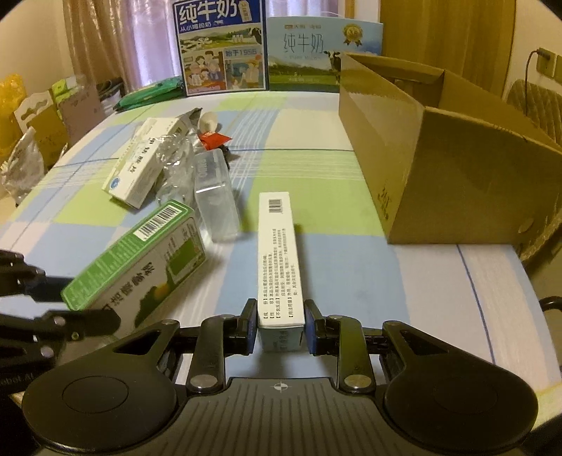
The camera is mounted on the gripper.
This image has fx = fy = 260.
breadth of the white box at (280,293) = 0.024 m
the white box at (280,293) distance from the cardboard carton at (455,167) = 0.162 m
the white box at (280,293) observed depth = 0.141 m
